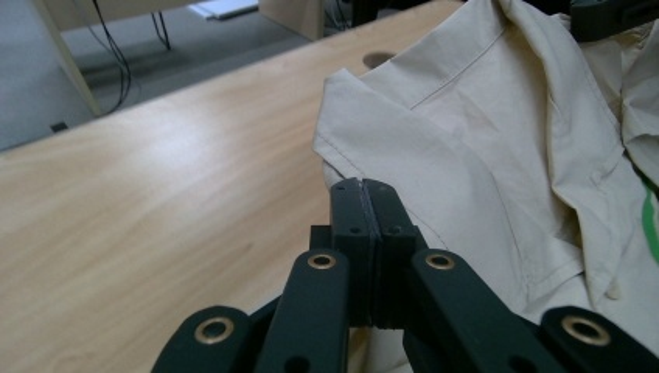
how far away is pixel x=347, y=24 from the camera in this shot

200 centimeters

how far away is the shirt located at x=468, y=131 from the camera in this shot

19 centimeters

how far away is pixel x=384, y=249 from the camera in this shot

8 centimeters

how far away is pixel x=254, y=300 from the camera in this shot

18 centimeters

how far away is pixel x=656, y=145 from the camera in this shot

23 centimeters

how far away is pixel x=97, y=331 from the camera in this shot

17 centimeters

